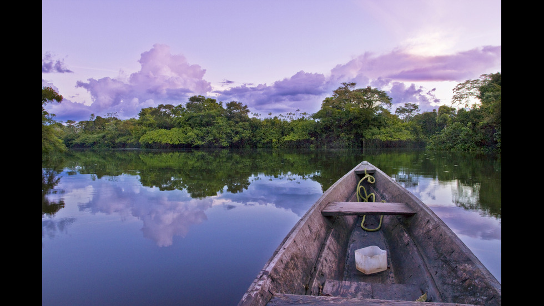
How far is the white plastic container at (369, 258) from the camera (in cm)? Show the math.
Edges: (355, 260), (387, 260)
Physical span ~ 22.5 cm
Apparent span = 387 - 355 = 32 px
Focal length ~ 290 px
Depth = focal length * physical span / apparent span = 290 * 22.5 / 32 = 203.9 cm
